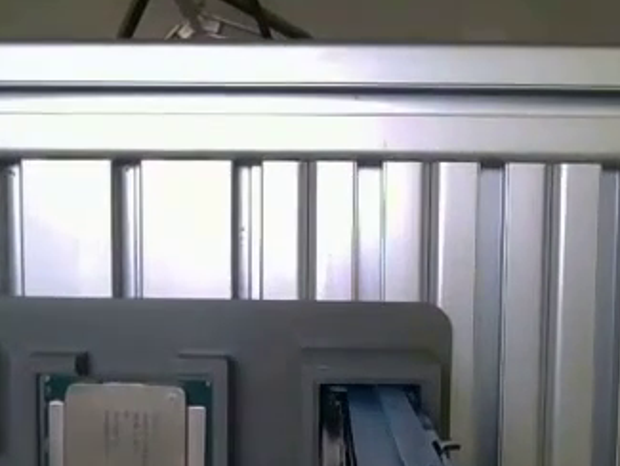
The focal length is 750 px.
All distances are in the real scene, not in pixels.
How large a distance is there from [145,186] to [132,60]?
0.133 feet

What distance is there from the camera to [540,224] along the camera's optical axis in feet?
0.805

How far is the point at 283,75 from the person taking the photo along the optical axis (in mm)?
246

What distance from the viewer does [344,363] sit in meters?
0.220

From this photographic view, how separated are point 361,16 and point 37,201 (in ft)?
2.778

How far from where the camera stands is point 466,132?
0.246m

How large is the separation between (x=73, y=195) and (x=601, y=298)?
17.7 cm

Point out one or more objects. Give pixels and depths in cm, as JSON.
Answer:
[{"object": "square white-topped chip", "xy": [128, 447], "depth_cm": 22.3}]

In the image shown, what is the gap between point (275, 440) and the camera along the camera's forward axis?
235 mm

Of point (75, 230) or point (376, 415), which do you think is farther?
point (75, 230)

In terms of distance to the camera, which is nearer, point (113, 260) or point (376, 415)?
point (376, 415)

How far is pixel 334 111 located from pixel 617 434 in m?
0.142

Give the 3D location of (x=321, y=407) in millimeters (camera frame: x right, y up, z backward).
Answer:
(3, -51, -215)

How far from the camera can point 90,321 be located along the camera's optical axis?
23.7 centimetres

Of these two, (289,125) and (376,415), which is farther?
(289,125)

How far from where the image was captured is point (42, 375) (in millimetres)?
229

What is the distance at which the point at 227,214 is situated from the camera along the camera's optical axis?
24.6cm

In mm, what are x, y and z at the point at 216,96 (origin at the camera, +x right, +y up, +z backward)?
(-30, 44, -248)
